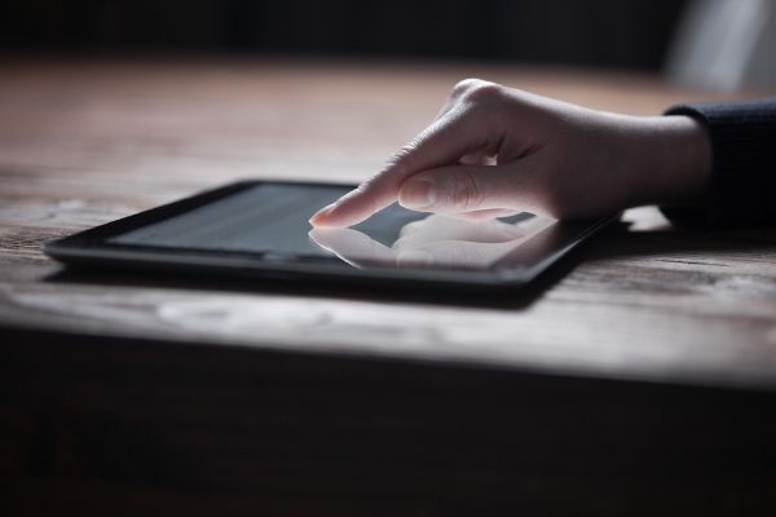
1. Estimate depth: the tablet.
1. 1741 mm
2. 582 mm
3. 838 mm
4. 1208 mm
2
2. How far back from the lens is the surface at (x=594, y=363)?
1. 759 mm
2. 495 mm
2
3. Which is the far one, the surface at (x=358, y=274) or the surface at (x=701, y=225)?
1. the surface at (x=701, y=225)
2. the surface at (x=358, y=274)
1
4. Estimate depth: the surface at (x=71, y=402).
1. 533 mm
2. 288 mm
1
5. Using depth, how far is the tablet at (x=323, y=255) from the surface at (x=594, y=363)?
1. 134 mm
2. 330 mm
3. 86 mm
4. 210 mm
1
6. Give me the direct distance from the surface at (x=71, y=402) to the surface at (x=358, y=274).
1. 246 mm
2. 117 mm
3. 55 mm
2
